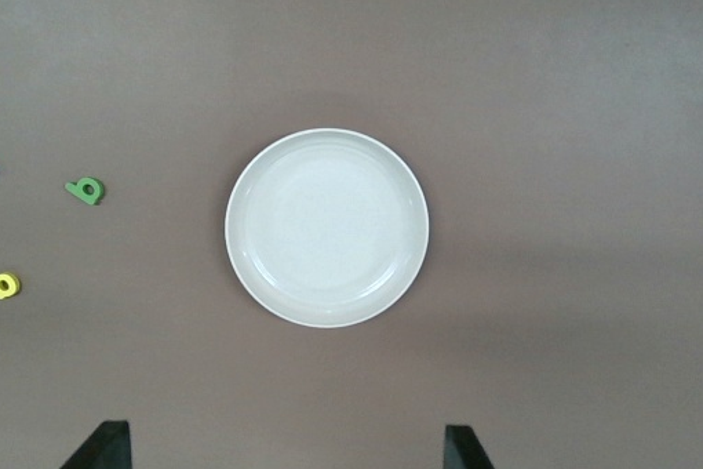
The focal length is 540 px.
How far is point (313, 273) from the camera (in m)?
0.548
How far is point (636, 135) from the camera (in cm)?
52.7
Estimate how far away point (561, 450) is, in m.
0.599
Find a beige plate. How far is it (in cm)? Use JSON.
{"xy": [327, 229], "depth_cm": 53.9}
